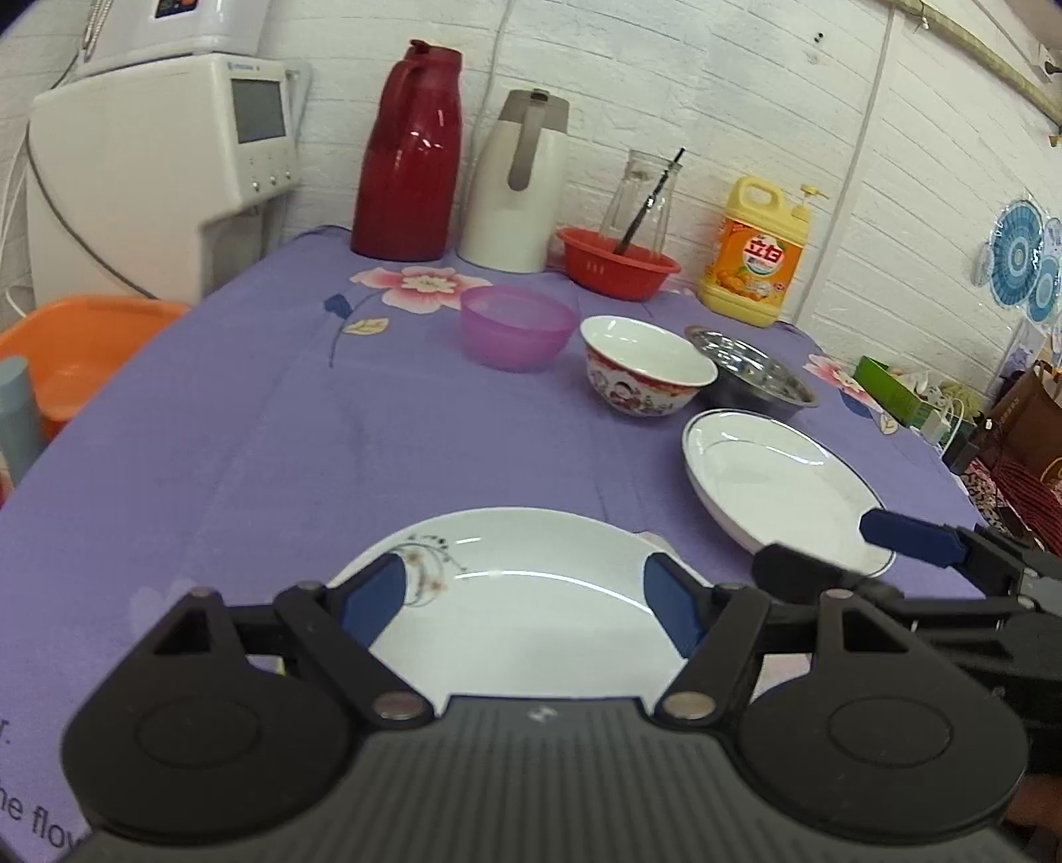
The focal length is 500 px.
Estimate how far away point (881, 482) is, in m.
0.41
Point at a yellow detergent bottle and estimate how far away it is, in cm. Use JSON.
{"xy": [761, 235], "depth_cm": 68.7}
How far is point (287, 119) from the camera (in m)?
0.57
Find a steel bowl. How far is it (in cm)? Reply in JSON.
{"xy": [739, 388], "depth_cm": 39.0}
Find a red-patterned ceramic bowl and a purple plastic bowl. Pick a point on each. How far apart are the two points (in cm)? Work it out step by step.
Red-patterned ceramic bowl: pixel (636, 379), depth ≈ 34.5 cm
Purple plastic bowl: pixel (522, 340), depth ≈ 37.7 cm
Offset across the image ≈ 8.9 cm
Depth offset = 37.7 - 34.5 = 3.2 cm
Straight-line distance = sqrt(offset across the image^2 + depth offset^2) = sqrt(8.9^2 + 3.2^2) = 9.5 cm
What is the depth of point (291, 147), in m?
0.60
